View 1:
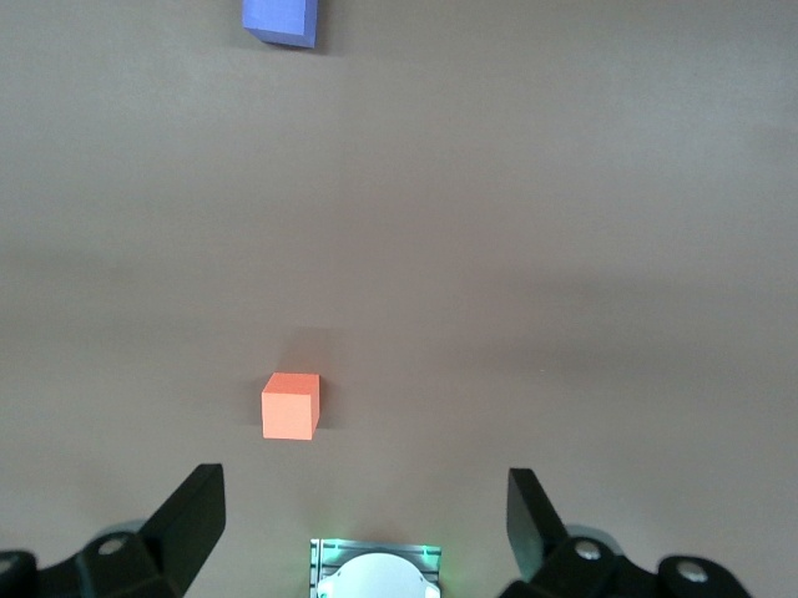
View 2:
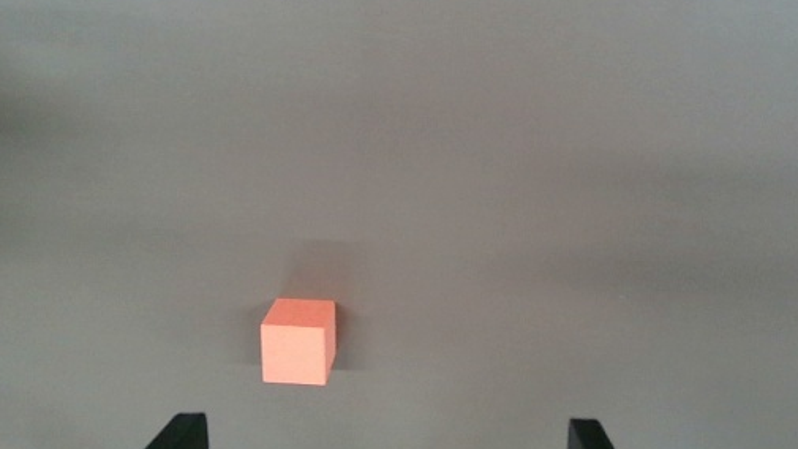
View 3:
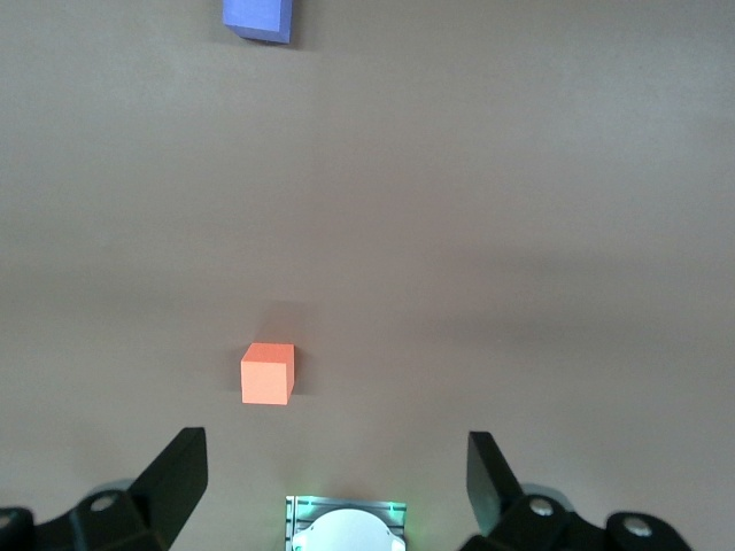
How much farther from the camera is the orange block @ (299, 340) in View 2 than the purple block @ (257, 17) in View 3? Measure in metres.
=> 0.121 metres
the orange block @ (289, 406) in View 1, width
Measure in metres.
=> ~0.072 metres
